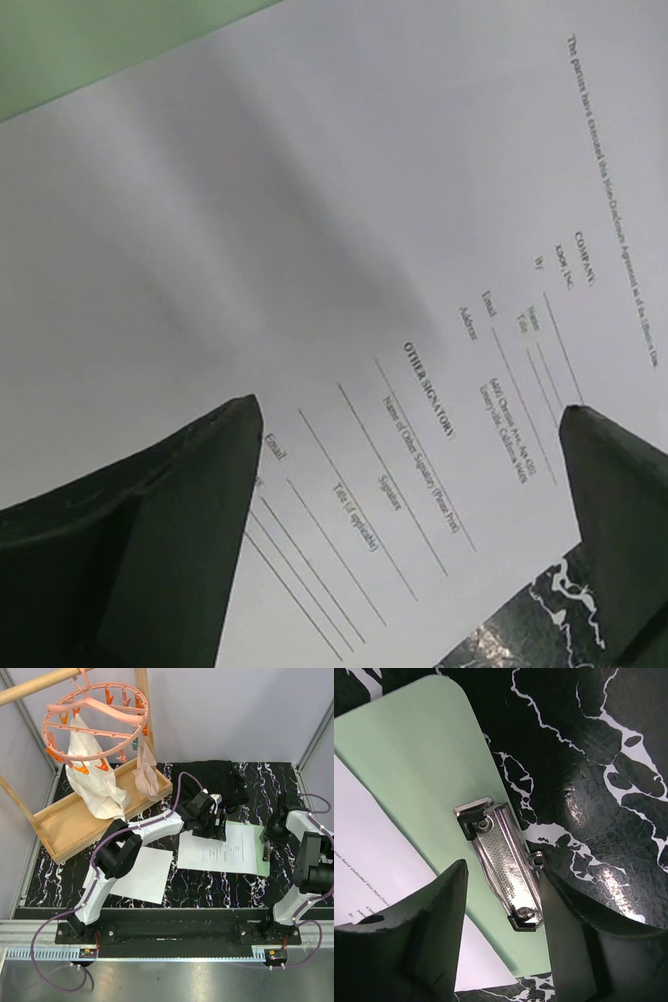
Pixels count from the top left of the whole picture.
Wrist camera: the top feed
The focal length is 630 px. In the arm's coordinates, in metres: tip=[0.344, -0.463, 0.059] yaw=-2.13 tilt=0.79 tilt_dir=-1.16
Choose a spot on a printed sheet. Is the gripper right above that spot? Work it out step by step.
Printed sheet: at (389, 233)
Going straight down, the gripper lands at: (348, 374)
Gap right in the picture ≈ 0.012 m
Gap up in the picture ≈ 0.039 m
Picture right, in the arm's axes = (cos(yaw), sin(yaw)) = (cos(-2.13), sin(-2.13)) = (-0.531, -0.848)
Picture up, in the arm's axes = (-sin(yaw), cos(yaw)) = (0.848, -0.531)
Move = gap right * picture right + gap up * picture up = 0.012 * (-0.531, -0.848) + 0.039 * (0.848, -0.531) = (0.027, -0.031) m
New position = tip + move = (0.344, -0.463) + (0.027, -0.031) = (0.371, -0.494) m
Length of the move = sqrt(0.027^2 + (-0.031)^2) = 0.041 m
Lined up (within 0.02 m)? 0.041 >= 0.02, so no
